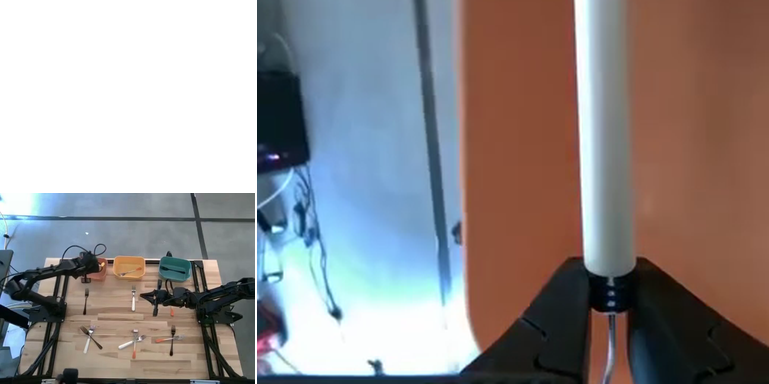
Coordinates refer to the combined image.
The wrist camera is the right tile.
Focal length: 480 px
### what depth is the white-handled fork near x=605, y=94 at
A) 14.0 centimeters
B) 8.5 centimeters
B)

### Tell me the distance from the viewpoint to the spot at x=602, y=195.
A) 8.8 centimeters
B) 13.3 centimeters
A)

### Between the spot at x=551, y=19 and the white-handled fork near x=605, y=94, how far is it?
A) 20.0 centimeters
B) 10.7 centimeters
B)

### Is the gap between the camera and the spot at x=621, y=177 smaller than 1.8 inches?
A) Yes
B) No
B)

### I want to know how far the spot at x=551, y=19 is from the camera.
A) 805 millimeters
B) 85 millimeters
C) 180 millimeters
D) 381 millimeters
C)

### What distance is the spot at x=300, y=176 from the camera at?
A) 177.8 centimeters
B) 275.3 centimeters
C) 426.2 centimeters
B)

